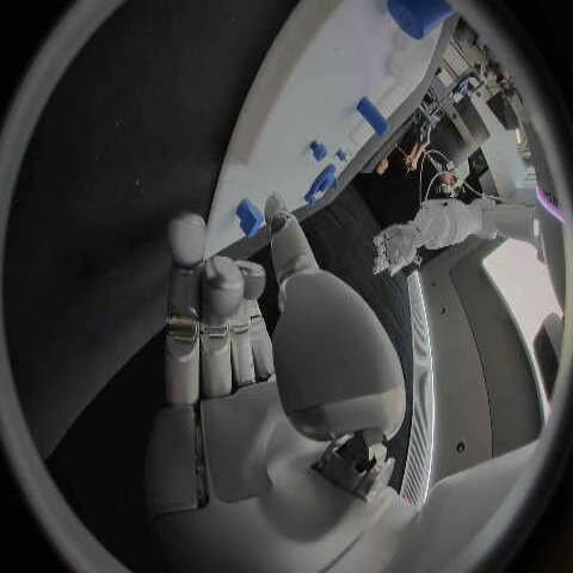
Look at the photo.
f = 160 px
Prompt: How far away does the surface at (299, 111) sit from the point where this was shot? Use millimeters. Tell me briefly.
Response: From the lens, the surface at (299, 111) is about 82 mm away.

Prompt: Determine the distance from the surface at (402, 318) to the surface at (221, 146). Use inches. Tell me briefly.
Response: The straight-line distance between the surface at (402, 318) and the surface at (221, 146) is 81.4 in.

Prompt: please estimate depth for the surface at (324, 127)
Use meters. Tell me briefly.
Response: The z-distance from the camera to the surface at (324, 127) is 0.119 m.

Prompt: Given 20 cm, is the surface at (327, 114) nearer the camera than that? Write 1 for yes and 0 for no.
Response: 1

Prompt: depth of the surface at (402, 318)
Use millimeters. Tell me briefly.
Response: From the viewpoint of this photo, the surface at (402, 318) is 1531 mm away.

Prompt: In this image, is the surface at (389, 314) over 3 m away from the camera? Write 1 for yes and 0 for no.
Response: 0

